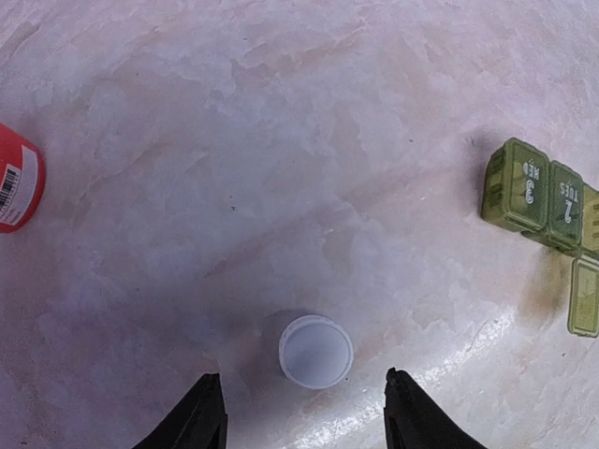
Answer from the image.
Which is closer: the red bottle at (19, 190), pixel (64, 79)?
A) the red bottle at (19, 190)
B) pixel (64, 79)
A)
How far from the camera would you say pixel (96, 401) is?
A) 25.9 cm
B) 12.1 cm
B)
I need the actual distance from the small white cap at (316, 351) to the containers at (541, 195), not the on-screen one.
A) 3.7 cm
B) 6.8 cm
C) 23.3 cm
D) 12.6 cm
D)
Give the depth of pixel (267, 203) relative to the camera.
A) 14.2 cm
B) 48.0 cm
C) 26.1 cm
A)
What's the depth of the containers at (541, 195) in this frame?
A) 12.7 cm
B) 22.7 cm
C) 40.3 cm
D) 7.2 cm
A)
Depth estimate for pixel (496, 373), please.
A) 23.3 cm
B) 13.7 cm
B)
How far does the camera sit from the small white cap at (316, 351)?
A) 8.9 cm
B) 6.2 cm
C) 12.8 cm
C)
